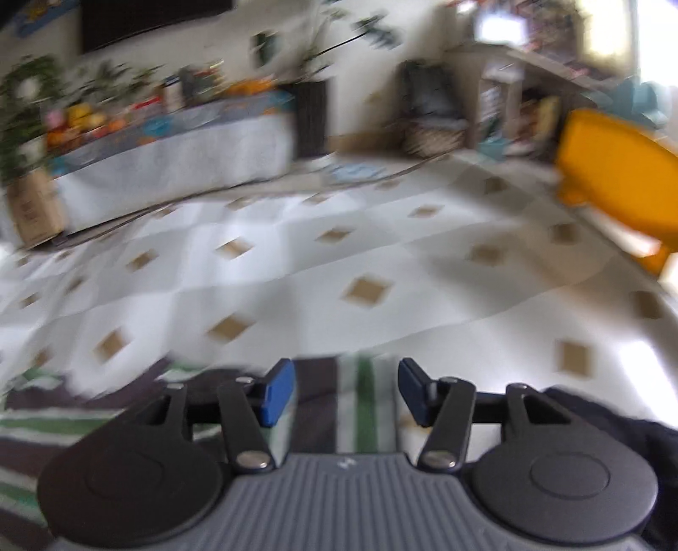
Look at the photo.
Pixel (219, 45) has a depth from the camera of 114.6 cm.
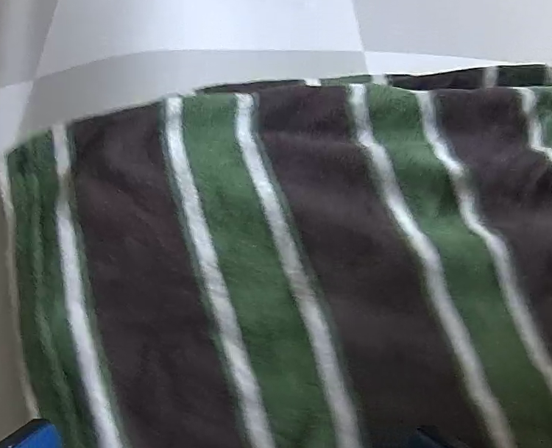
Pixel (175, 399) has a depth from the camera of 16.7 cm.
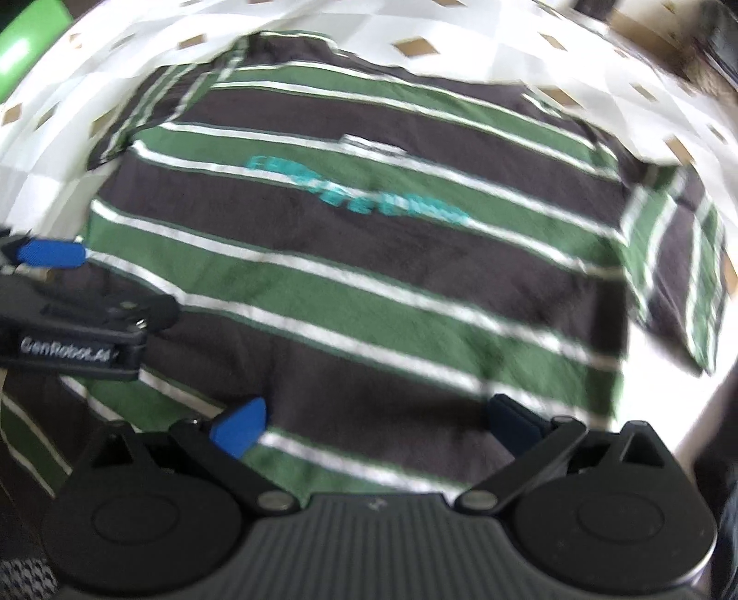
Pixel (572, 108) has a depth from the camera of 27.7 cm.
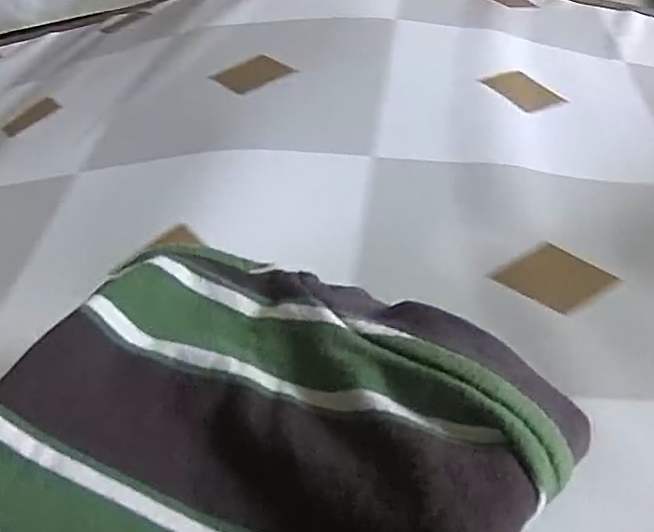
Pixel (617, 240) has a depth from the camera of 33.2 cm.
